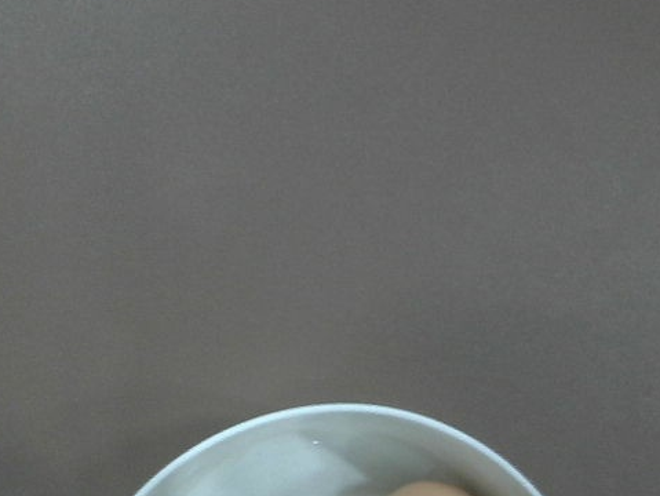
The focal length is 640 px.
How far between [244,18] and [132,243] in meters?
0.075

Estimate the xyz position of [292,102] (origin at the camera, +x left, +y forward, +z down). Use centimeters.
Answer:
(1.1, 19.4, -4.3)

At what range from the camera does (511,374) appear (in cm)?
19.0

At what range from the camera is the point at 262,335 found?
184 mm

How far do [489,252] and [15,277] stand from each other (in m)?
0.138

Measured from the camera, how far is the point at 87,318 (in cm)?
18.0

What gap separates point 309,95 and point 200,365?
8.6 cm

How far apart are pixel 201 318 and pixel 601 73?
144 millimetres

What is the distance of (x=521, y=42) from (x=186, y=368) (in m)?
0.142

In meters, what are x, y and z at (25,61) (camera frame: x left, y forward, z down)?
(0.089, 0.187, -0.054)

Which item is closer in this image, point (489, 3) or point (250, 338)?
point (250, 338)

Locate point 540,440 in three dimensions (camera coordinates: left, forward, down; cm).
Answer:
(-6.2, 18.9, 5.7)

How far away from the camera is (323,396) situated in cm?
18.3

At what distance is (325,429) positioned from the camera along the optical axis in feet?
0.540

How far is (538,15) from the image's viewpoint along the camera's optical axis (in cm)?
20.5

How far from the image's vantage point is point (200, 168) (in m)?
0.188

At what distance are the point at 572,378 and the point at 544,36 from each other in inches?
4.15

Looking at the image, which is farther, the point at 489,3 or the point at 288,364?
the point at 489,3

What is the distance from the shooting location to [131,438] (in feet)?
0.579

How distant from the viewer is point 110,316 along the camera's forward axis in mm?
180
